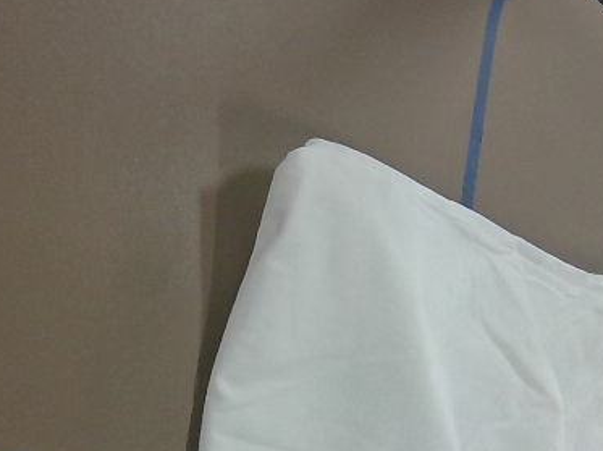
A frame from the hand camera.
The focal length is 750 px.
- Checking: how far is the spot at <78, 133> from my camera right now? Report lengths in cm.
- 28.8 centimetres
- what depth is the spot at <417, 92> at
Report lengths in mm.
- 422 millimetres
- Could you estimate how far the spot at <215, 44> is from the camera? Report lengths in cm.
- 33.9 centimetres
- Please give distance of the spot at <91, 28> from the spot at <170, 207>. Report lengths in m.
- 0.078 metres
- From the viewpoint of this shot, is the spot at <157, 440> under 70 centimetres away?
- yep
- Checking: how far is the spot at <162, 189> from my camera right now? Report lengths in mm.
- 307 millimetres
